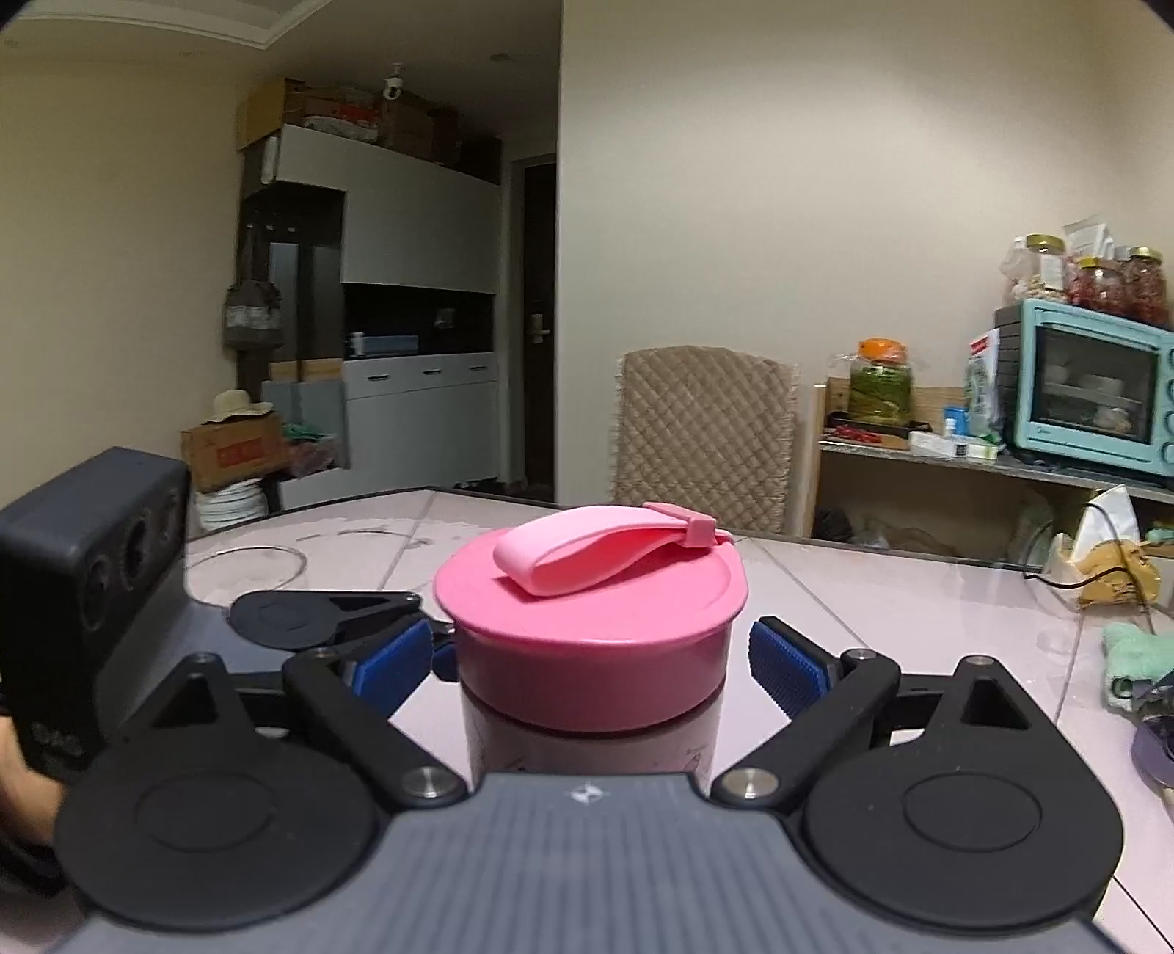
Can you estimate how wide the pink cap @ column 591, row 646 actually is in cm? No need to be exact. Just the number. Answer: 8
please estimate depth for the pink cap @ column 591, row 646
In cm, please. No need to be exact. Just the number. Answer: 12
